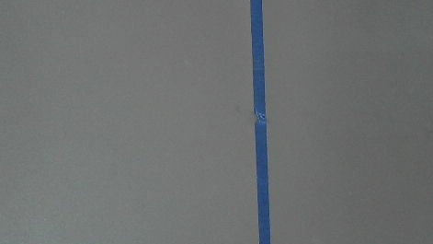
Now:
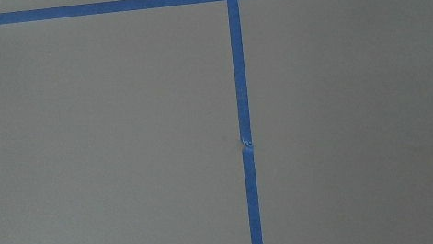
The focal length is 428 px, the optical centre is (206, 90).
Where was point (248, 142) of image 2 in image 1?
[262, 114]
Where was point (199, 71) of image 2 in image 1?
[216, 38]
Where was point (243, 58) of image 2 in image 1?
[262, 27]
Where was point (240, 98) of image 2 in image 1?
[256, 68]
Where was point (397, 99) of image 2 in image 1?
[418, 80]
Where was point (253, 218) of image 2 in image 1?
[261, 192]
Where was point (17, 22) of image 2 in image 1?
out of view
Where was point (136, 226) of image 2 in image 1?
[142, 193]
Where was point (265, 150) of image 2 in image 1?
[278, 124]
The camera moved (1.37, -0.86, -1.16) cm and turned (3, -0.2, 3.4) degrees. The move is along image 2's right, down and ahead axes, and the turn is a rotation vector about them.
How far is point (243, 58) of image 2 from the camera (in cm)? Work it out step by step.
Same point in image 1: (262, 27)
Lens distortion: small
Corrected for the turn = (262, 27) rotated by (-3, 0.2, -3.4) degrees = (260, 46)
Parallax in x = 260 − 243 = 17 px
Pixels from centre = 260 − 206 = 54 px
Depth = (focal length × move right − pixels from centre × move ahead) ÷ parallax = (428 × 1.37 − 54 × (-1.16)) ÷ 17 = (586.36 − (-62.64)) ÷ 17 = 649 ÷ 17 = 38.2 cm
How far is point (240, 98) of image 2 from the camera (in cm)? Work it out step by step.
Same point in image 1: (256, 68)
Lens distortion: small
Corrected for the turn = (256, 68) rotated by (-3, 0.2, -3.4) degrees = (257, 87)
Parallax in x = 257 − 240 = 17 px
Pixels from centre = 257 − 206 = 51 px
Depth = (focal length × move right − pixels from centre × move ahead) ÷ parallax = (428 × 1.37 − 51 × (-1.16)) ÷ 17 = (586.36 − (-59.16)) ÷ 17 = 645.52 ÷ 17 = 38.0 cm
